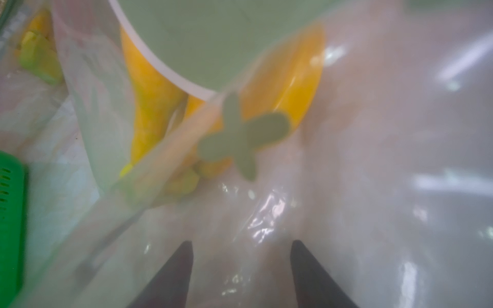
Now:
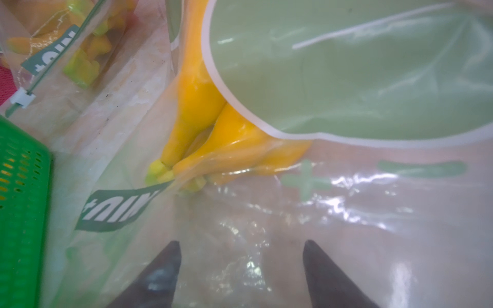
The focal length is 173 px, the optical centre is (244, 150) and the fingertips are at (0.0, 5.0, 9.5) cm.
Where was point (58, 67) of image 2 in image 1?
[12, 62]
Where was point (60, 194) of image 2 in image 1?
[37, 214]
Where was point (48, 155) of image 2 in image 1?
[21, 168]
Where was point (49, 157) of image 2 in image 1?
[23, 171]
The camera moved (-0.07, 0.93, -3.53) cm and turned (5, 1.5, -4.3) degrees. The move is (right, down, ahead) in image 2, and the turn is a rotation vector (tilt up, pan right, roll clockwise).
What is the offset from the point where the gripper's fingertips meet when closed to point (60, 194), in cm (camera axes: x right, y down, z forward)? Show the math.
Same point in image 1: (37, 214)
Lens distortion: small
With the camera's turn undone = (37, 214) rotated by (-5, -1.5, 4.3) degrees = (13, 217)
Shift in x = 13 - 60 = -47 px
Pixels from centre = 13 - 244 = -231 px
Depth = (focal length * move right - pixels from centre * move ahead) / shift = (173 * (-0.07) - (-231) * (-3.53)) / (-47) = (-12.11 - 815.43) / (-47) = -827.54 / (-47) = 17.6 cm
Right of the camera ≈ -18.8 cm
Down from the camera ≈ 4.2 cm
Offset = (right, down, depth) - fingertips = (-18.8, 4.2, 17.6) - (0.0, 5.0, 9.5) = (-18.8, -0.8, 8.1) cm
Would closing now pinch that exact spot? no
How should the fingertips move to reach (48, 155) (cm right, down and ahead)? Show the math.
Same point in image 1: (21, 168)
Lens distortion: small
With the camera's turn undone = (21, 168) rotated by (-5, -1.5, 4.3) degrees = (5, 167)
Shift in x = 5 - 48 = -43 px
Pixels from centre = 5 - 244 = -239 px
Depth = (focal length * move right - pixels from centre * move ahead) / shift = (173 * (-0.07) - (-239) * (-3.53)) / (-43) = (-12.11 - 843.67) / (-43) = -855.78 / (-43) = 19.9 cm
Right of the camera ≈ -22.7 cm
Down from the camera ≈ 0.5 cm
Offset = (right, down, depth) - fingertips = (-22.7, 0.5, 19.9) - (0.0, 5.0, 9.5) = (-22.7, -4.5, 10.4) cm
Would closing now pinch that exact spot? no
